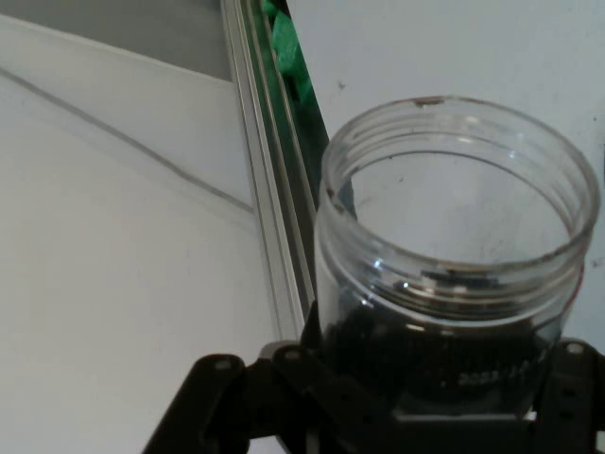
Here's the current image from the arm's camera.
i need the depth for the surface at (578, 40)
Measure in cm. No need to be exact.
Close to 32 centimeters.
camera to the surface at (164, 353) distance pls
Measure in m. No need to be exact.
Roughly 0.56 meters from the viewpoint.
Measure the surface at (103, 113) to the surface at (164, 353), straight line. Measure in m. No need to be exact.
About 0.33 meters apart.
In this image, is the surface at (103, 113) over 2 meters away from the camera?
no
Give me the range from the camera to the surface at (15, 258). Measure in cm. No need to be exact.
It's 55 centimeters away.
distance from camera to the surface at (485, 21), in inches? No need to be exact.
The camera is 15 inches from the surface at (485, 21).
